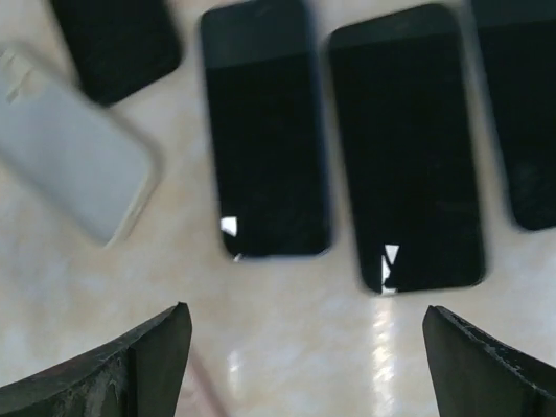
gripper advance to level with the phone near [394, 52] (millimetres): 150
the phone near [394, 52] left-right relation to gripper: right
